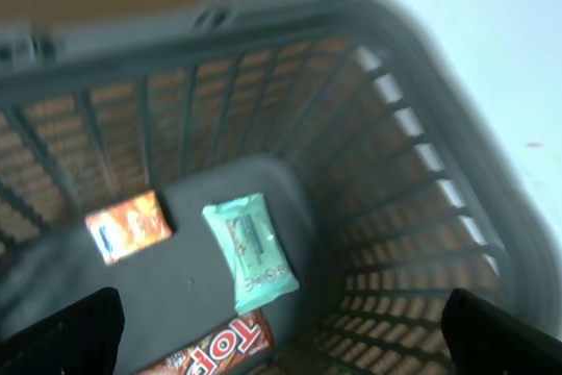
<question>Move the jaws to point at the reddish packet located at <239, 339>: how far each way (millimeters)? Format: JSON Use signs: + is right and up.</question>
<answer>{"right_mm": -44, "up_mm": -241}</answer>
<question>400 mm forward along the gripper axis — would that still leave it short of the reddish packet located at <239, 339>? Format: JSON</question>
<answer>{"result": false}</answer>
<question>How far across, left or right, is the basket located at <283, 99> from the jaws (millimeters)? Format: JSON Use signs: + is right.</question>
<answer>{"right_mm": 3}</answer>
